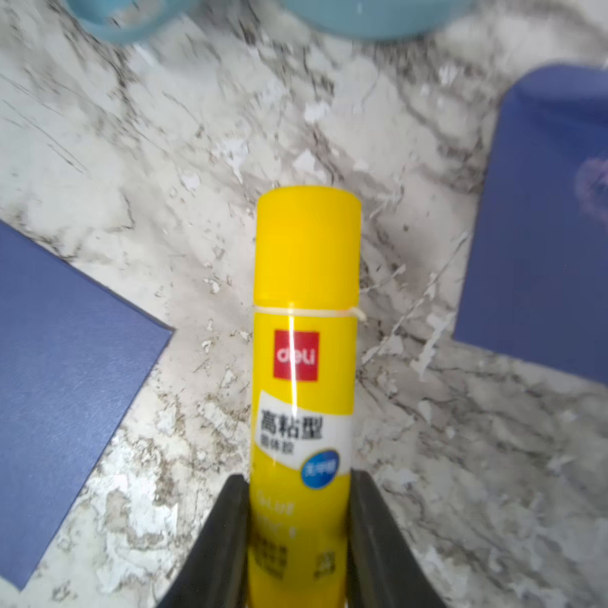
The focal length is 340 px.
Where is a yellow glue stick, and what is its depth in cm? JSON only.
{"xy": [308, 218], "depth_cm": 7.0}
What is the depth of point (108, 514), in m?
0.137
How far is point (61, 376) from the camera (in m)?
0.140
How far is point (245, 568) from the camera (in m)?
0.063
